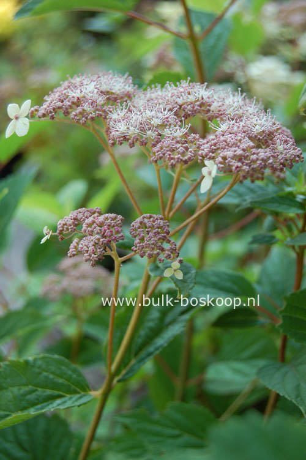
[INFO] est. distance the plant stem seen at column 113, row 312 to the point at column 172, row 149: 76mm
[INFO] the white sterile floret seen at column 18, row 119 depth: 315mm
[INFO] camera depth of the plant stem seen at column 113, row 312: 304mm
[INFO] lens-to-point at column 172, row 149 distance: 291mm
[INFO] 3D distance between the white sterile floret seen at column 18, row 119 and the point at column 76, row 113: 28mm
